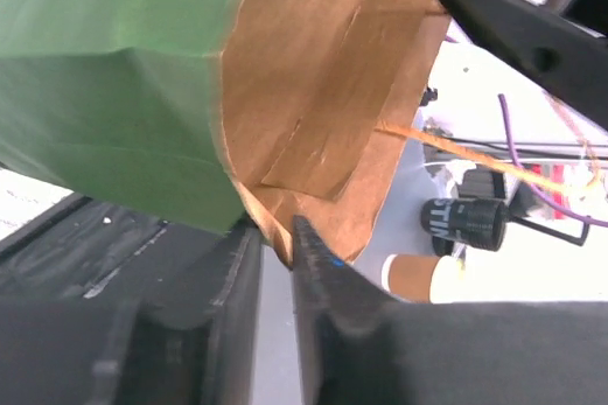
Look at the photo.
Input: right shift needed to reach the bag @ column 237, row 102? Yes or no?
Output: No
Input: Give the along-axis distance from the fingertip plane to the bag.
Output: 9.2 cm
